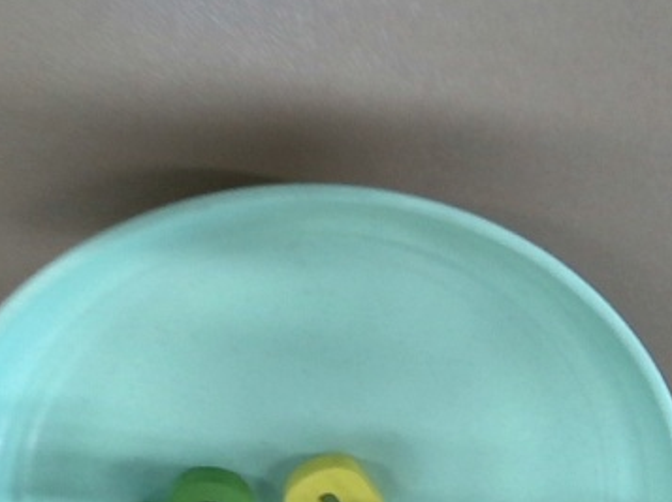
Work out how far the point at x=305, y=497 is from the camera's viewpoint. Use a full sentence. Relative to the camera, the point at x=305, y=497 sits at a depth of 187 millimeters.
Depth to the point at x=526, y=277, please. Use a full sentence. Measured from the camera, the point at x=526, y=277 is 171 millimeters away.
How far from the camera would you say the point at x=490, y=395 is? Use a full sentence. From the viewpoint of this photo, the point at x=490, y=395 is 187 millimeters away.
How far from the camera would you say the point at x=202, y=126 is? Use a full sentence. Seen from the camera, the point at x=202, y=126 lies at a depth of 177 millimeters.
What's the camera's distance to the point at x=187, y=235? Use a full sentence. The camera sees the point at x=187, y=235 at a depth of 164 millimeters.
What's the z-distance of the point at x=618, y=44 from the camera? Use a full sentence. The range from the camera to the point at x=618, y=44 is 179 millimeters.
